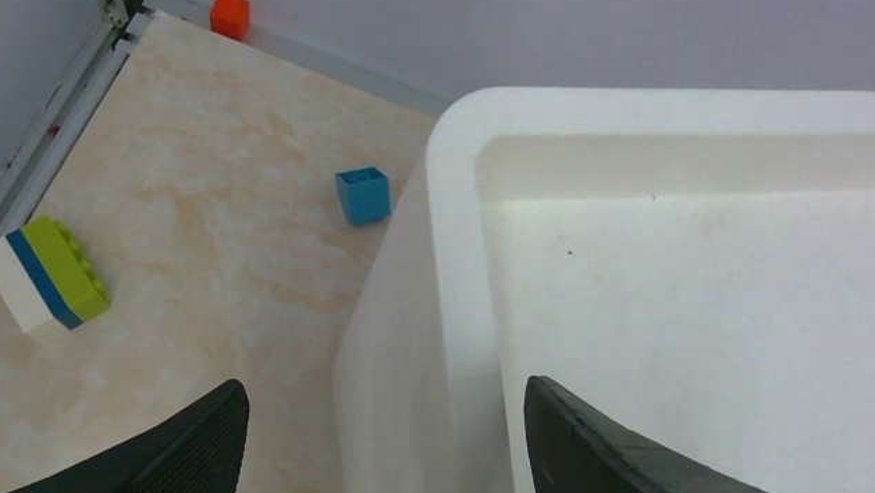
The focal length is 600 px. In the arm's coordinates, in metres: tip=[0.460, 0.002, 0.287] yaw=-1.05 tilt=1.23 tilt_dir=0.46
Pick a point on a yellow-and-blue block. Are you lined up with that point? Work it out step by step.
Yellow-and-blue block: pixel (53, 293)
Spot straight below the gripper: (311, 482)
Offset right in the picture ≈ -0.166 m
Offset up in the picture ≈ 0.107 m
Picture right, in the arm's axes = (cos(yaw), sin(yaw)) = (cos(-1.05), sin(-1.05)) = (0.498, -0.867)
Picture up, in the arm's axes = (-sin(yaw), cos(yaw)) = (0.867, 0.498)
Move = offset right × picture right + offset up × picture up = -0.166 × (0.498, -0.867) + 0.107 × (0.867, 0.498) = (0.010, 0.197) m
Goal = tip + move = (0.460, 0.002) + (0.010, 0.197) = (0.470, 0.199) m
Length of the move = √(0.010² + 0.197²) = 0.197 m
Lined up (within 0.02 m)? 0.197 ≥ 0.02, so no
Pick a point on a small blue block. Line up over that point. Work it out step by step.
Small blue block: pixel (360, 184)
Spot straight below the gripper: (311, 482)
Offset right in the picture ≈ 0.024 m
Offset up in the picture ≈ 0.206 m
Picture right, in the arm's axes = (cos(yaw), sin(yaw)) = (cos(-1.05), sin(-1.05)) = (0.498, -0.867)
Picture up, in the arm's axes = (-sin(yaw), cos(yaw)) = (0.867, 0.498)
Move = offset right × picture right + offset up × picture up = 0.024 × (0.498, -0.867) + 0.206 × (0.867, 0.498) = (0.191, 0.082) m
Goal = tip + move = (0.460, 0.002) + (0.191, 0.082) = (0.651, 0.084) m
Length of the move = √(0.191² + 0.082²) = 0.208 m
Already lined up (within 0.02 m)? 0.208 ≥ 0.02, so no
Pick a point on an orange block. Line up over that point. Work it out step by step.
Orange block: pixel (230, 7)
Spot straight below the gripper: (311, 482)
Offset right in the picture ≈ -0.085 m
Offset up in the picture ≈ 0.366 m
Picture right, in the arm's axes = (cos(yaw), sin(yaw)) = (cos(-1.05), sin(-1.05)) = (0.498, -0.867)
Picture up, in the arm's axes = (-sin(yaw), cos(yaw)) = (0.867, 0.498)
Move = offset right × picture right + offset up × picture up = -0.085 × (0.498, -0.867) + 0.366 × (0.867, 0.498) = (0.275, 0.256) m
Goal = tip + move = (0.460, 0.002) + (0.275, 0.256) = (0.735, 0.258) m
Length of the move = √(0.275² + 0.256²) = 0.376 m
Already lined up (within 0.02 m)? 0.376 ≥ 0.02, so no
